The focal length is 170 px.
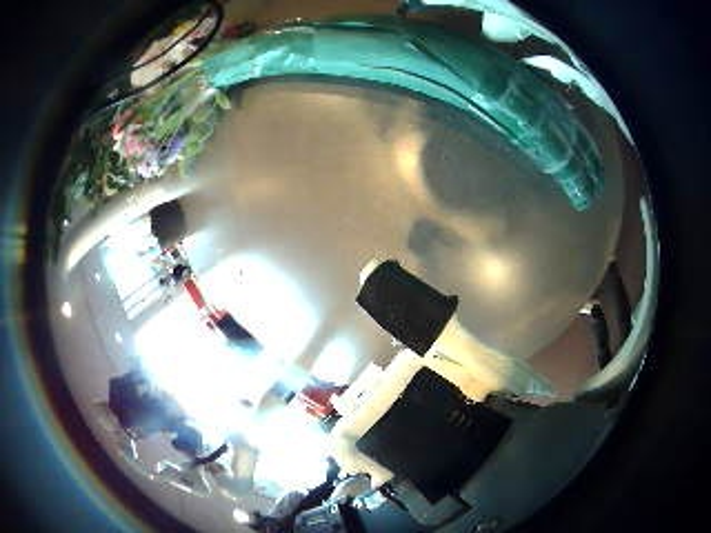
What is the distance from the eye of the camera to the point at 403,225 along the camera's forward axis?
3.78 inches

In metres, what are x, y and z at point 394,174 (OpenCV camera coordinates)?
(0.024, -0.048, 0.084)

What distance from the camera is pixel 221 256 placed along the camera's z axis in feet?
0.87

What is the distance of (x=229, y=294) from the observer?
0.35 meters

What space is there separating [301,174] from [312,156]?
1.6 centimetres

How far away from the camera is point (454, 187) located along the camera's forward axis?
0.238ft

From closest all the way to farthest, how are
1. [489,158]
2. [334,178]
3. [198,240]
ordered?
[489,158] < [334,178] < [198,240]

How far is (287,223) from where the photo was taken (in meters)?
0.14

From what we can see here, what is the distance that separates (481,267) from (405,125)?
0.09m

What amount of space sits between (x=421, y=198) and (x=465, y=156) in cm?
3.2

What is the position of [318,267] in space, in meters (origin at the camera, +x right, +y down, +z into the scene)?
(-0.028, 0.005, 0.150)

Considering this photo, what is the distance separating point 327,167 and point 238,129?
111 millimetres

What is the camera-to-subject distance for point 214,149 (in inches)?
5.52

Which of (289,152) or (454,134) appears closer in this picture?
(454,134)

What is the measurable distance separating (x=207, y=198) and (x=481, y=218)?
321mm

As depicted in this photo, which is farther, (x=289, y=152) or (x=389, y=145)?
(x=289, y=152)

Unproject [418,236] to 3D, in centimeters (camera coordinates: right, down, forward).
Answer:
(4.0, -1.5, 9.4)

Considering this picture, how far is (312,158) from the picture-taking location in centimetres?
10.0

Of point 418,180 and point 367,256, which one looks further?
point 367,256

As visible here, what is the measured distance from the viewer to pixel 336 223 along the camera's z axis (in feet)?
0.39

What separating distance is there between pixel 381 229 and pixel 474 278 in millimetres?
67

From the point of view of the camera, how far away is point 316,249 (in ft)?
0.46

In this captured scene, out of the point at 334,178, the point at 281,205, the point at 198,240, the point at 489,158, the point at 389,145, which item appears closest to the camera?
the point at 489,158
